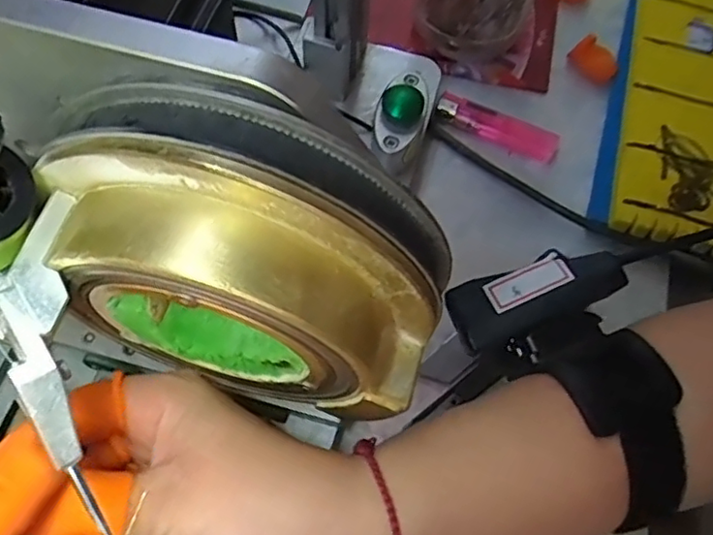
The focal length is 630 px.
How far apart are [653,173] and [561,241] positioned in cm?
6.2

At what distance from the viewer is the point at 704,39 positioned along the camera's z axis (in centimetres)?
39.3

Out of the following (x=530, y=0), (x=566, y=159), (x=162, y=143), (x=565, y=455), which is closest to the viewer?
(x=162, y=143)

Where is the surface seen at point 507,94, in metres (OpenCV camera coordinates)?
(0.097, -0.112, 0.408)

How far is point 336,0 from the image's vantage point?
32.8 centimetres

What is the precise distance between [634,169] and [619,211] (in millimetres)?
28

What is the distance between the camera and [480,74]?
41.6 cm

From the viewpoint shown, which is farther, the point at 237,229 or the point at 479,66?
the point at 479,66

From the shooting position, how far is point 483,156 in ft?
1.26

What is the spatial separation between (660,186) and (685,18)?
12.7cm

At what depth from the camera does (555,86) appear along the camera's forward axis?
1.345 feet

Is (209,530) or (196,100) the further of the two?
(209,530)

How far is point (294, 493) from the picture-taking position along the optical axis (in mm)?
188

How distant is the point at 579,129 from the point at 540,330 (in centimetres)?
19.2

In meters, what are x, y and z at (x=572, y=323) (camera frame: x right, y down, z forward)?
(0.085, 0.022, 0.250)

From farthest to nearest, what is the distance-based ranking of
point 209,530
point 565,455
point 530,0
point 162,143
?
1. point 530,0
2. point 565,455
3. point 209,530
4. point 162,143

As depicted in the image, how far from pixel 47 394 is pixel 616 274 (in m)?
0.21

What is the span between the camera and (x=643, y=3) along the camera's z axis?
0.40 m

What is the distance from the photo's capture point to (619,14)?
1.407ft

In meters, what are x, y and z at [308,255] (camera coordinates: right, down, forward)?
(-0.011, -0.003, 0.149)

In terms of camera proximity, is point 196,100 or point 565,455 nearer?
point 196,100

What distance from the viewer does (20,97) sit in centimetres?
17.4

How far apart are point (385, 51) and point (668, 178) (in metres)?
0.18
